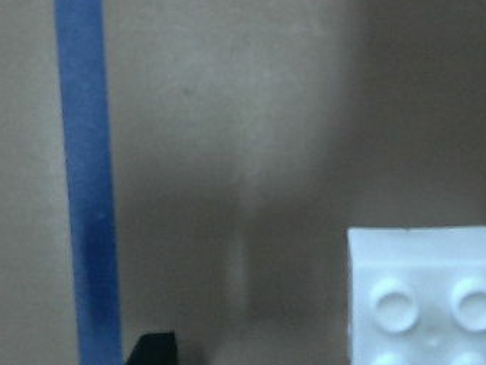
The block within 0.72 inches of the fingers' ends?
A: No
B: Yes
Answer: A
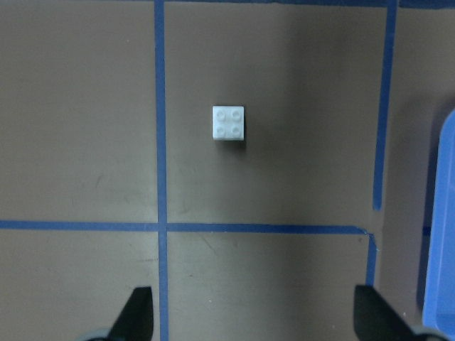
The block within 6 inches of the fingers' ends?
A: Yes
B: No
Answer: B
